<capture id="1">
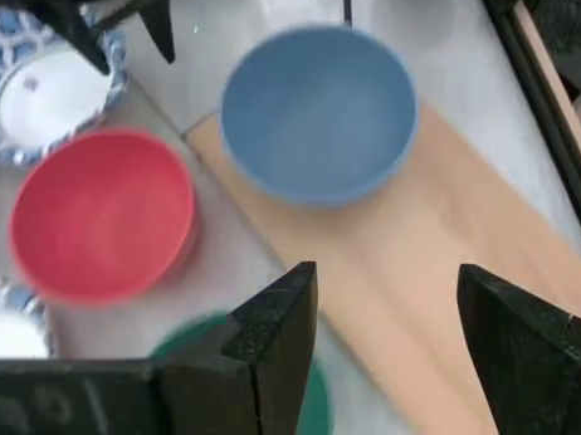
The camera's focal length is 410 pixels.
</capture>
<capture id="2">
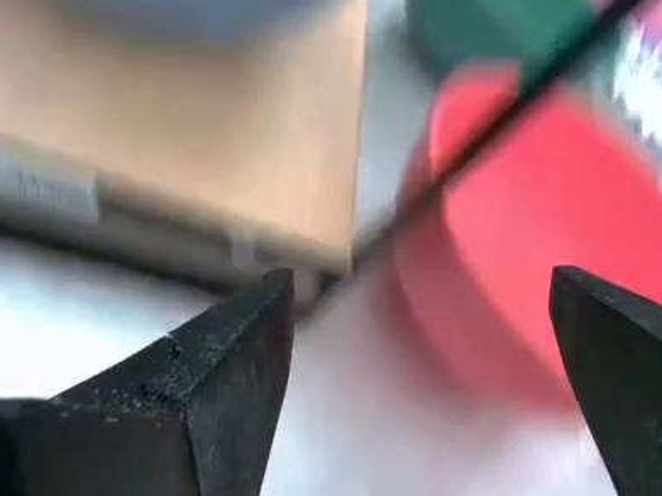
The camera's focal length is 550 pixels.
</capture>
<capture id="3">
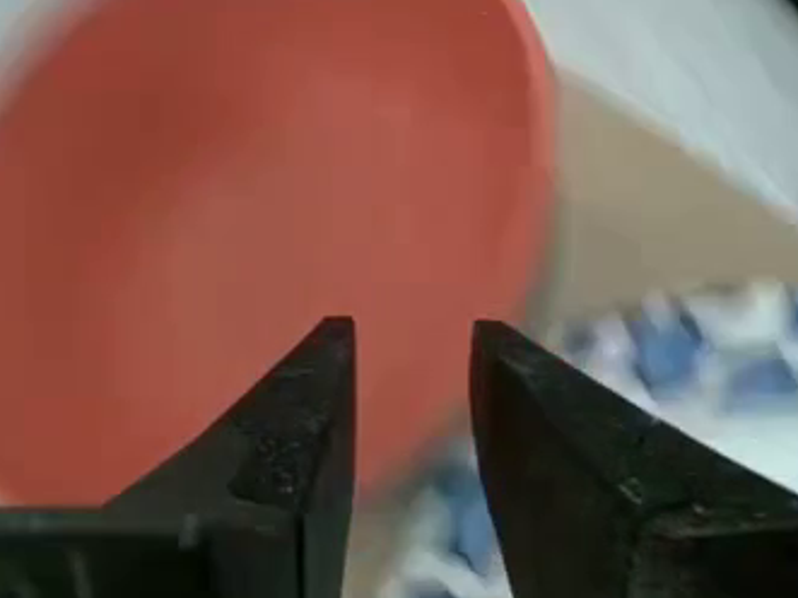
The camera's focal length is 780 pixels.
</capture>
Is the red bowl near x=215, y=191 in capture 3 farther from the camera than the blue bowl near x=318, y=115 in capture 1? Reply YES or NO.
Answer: NO
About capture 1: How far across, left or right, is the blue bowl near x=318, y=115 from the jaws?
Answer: left by 1.6 inches
